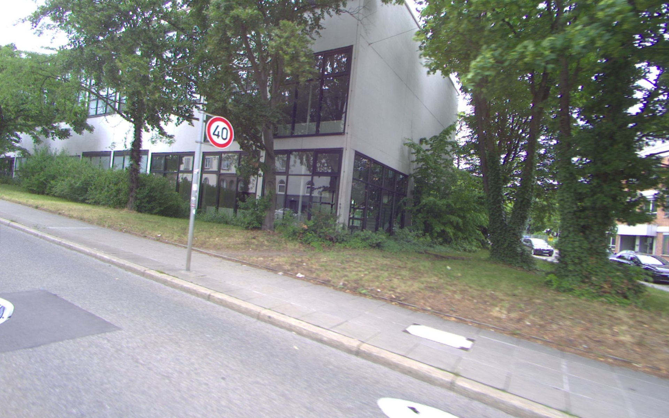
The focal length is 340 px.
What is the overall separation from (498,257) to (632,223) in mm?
5880

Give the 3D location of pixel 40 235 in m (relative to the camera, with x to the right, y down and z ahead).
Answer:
(-7.51, 0.43, 8.73)

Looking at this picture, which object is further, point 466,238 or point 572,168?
point 466,238

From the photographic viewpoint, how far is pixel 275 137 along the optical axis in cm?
1574

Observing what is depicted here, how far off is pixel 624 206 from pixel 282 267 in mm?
7144

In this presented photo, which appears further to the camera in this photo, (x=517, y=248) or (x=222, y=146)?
(x=517, y=248)

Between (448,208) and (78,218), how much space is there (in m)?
18.1

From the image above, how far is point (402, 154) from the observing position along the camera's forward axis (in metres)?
18.5

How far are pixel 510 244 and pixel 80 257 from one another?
41.5 feet

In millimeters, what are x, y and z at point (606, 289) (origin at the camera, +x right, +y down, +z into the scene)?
(5475, 1391, 6961)

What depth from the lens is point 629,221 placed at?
670 centimetres

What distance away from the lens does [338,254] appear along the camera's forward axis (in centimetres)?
965

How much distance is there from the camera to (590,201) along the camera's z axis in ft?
23.7

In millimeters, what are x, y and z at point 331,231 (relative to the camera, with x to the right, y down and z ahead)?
(-141, 412, 11172)

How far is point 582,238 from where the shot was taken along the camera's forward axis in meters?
7.54

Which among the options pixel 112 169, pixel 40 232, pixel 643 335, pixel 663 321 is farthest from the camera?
pixel 112 169

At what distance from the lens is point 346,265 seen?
308 inches

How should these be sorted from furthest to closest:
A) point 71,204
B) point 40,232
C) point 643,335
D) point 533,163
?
point 71,204
point 533,163
point 40,232
point 643,335

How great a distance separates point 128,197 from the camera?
1566cm

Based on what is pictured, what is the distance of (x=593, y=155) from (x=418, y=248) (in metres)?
6.58

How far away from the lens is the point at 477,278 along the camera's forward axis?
8106mm

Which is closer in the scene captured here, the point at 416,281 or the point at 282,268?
the point at 416,281

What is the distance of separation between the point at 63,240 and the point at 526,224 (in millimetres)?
14009
